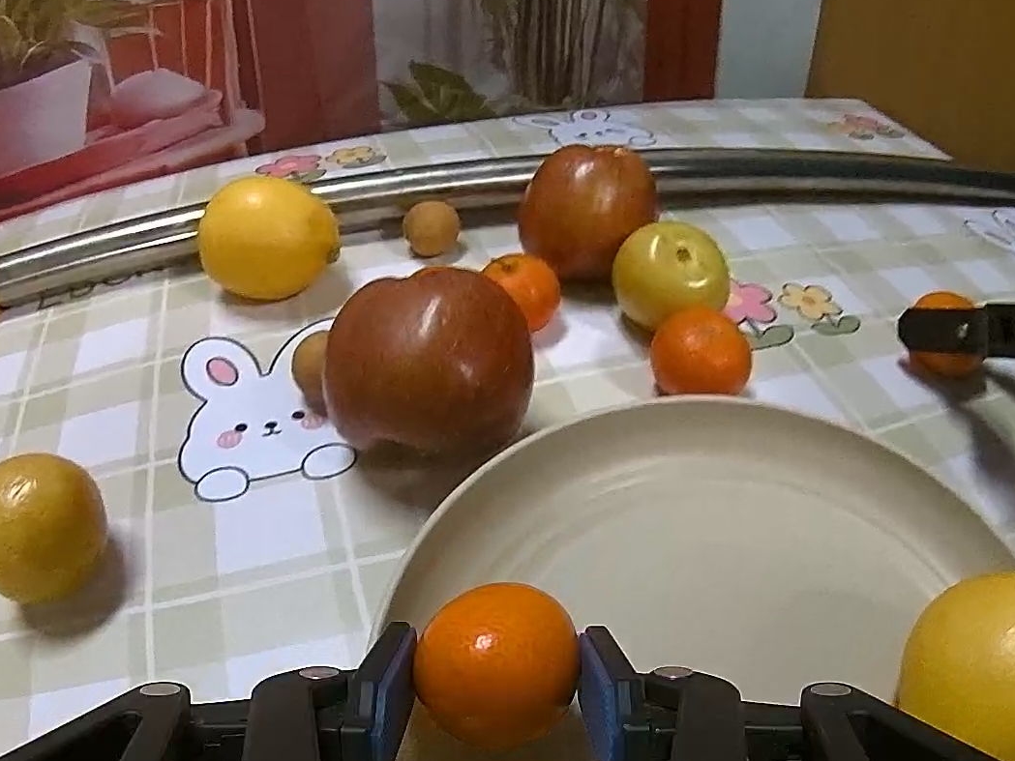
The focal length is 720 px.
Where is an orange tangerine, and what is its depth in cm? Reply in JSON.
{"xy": [495, 662], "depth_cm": 13.1}
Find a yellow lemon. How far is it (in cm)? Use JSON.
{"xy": [997, 672], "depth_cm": 13.0}
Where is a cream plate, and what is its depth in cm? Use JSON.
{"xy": [701, 493], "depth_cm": 21.8}
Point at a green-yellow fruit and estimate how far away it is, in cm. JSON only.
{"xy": [670, 276], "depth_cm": 25.7}
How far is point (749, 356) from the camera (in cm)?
24.4
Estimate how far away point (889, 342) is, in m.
0.289
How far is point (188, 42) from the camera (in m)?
0.504
